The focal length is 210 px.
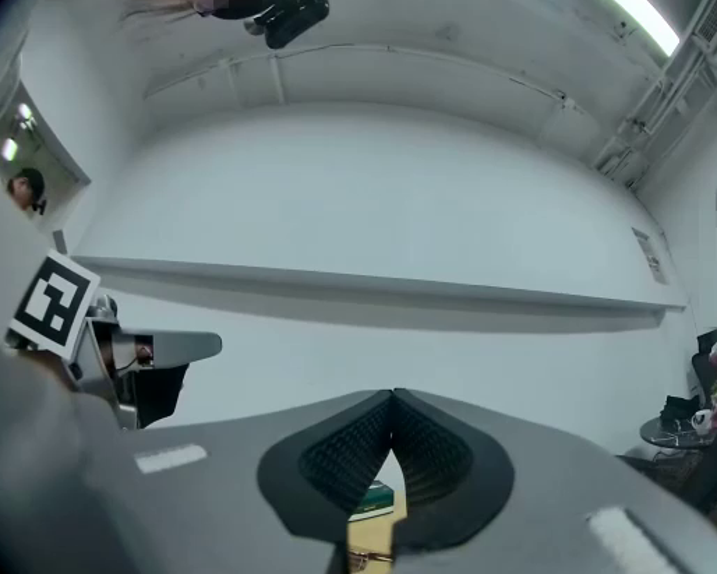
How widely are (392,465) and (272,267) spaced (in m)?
0.87

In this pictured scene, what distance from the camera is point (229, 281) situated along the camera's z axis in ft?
3.18

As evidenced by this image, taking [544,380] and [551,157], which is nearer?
[544,380]

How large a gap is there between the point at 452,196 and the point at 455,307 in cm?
56.4

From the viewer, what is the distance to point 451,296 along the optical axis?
871mm

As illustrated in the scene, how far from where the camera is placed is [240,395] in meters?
0.76

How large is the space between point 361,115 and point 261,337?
1613mm

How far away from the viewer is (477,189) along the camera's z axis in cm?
96.8

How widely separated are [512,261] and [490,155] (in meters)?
0.89

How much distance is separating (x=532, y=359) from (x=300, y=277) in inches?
42.90

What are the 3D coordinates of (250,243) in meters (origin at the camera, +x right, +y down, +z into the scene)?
(-0.464, -0.181, 0.864)

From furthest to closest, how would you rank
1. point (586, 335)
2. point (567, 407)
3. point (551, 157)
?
point (551, 157) > point (586, 335) > point (567, 407)

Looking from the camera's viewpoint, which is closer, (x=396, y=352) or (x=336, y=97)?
(x=396, y=352)

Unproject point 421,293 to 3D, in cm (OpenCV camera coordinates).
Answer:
(27.3, 3.1, 87.8)

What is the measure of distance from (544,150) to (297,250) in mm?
2192

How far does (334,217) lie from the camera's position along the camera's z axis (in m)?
0.90

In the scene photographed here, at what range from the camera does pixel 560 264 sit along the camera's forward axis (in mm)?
756

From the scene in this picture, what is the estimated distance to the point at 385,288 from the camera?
2.815ft

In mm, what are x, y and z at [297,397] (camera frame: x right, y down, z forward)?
(-241, 419, 757)

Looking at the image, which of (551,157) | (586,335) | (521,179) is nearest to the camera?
(586,335)

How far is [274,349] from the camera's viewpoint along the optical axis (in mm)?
834

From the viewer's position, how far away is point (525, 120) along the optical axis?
118.1cm

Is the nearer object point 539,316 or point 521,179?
point 539,316
